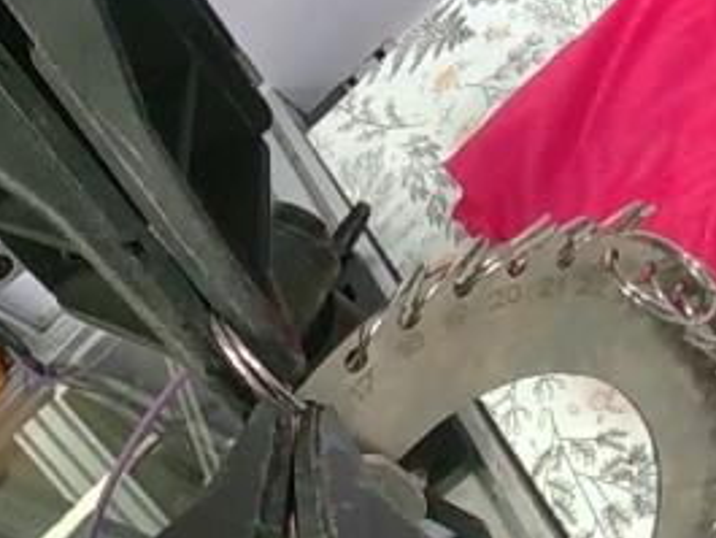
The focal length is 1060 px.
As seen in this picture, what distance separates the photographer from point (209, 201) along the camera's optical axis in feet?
0.671

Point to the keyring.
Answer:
(579,358)

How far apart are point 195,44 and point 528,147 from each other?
0.408 metres

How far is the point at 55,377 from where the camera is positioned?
85.6 cm

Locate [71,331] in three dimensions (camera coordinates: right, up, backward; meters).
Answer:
(-0.236, -0.051, -0.858)

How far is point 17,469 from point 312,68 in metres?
0.396

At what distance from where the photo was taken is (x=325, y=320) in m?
0.557

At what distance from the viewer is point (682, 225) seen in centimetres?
51.4

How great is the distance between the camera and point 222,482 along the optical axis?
0.111 meters

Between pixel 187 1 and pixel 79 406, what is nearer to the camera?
pixel 187 1

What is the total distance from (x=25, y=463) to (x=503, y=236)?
1.504ft

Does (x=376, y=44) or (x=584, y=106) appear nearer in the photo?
(x=584, y=106)

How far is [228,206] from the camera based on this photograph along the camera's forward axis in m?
0.204

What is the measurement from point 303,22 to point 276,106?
0.067 meters

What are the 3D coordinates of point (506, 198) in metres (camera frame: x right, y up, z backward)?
(0.081, 0.039, -0.591)

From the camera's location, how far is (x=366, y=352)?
0.156m

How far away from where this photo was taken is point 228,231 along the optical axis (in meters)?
0.197
